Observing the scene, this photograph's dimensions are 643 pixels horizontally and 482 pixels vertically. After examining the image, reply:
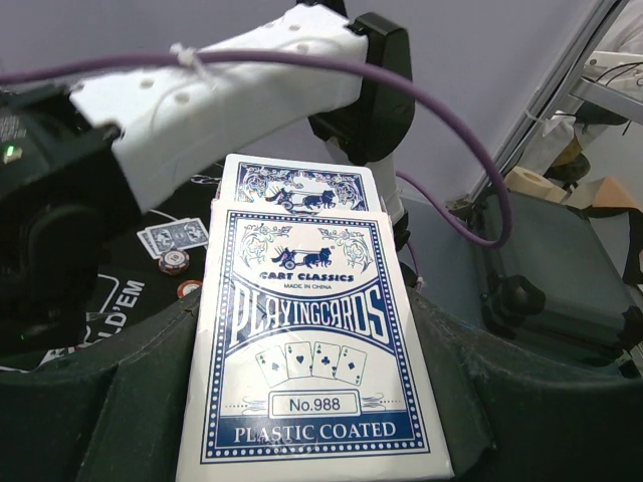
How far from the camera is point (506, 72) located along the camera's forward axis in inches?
27.70

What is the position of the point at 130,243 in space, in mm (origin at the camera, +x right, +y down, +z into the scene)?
(-275, -1, 585)

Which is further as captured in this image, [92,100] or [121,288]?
[121,288]

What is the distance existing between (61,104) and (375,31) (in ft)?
0.633

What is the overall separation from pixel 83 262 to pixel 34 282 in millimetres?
23

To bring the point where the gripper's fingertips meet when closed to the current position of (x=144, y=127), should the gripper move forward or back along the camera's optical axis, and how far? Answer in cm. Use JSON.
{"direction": "forward", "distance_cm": 4.8}

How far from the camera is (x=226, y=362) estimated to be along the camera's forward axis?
76 millimetres

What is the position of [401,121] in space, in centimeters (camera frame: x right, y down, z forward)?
(7.5, -10.6, 33.7)

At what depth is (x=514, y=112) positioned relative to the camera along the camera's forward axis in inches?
29.62

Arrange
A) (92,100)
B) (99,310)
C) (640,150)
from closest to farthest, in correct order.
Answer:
(92,100) < (99,310) < (640,150)

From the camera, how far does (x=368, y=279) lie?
12.7 cm

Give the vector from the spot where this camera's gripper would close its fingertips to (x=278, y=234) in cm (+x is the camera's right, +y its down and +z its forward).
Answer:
(-1.0, -2.2, -1.4)

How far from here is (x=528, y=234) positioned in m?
0.690

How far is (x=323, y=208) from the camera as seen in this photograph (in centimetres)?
14.9

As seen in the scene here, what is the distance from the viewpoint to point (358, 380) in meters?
0.040

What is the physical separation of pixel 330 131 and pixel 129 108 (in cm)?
19.0

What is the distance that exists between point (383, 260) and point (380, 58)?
0.633 feet

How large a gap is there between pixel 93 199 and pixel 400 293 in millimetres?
157

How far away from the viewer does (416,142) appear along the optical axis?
0.822m

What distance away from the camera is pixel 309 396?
0.323 ft

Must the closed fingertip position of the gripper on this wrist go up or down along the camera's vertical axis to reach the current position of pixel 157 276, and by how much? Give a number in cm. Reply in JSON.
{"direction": "down", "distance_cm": 2.8}

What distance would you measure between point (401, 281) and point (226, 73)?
0.544 feet

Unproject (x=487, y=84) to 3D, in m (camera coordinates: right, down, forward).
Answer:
(0.321, -0.295, 0.722)

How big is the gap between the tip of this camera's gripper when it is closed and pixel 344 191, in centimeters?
4.3

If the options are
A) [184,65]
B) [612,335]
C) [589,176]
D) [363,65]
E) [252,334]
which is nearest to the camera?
[252,334]

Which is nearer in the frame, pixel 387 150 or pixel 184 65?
pixel 184 65

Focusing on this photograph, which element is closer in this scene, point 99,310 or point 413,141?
point 99,310
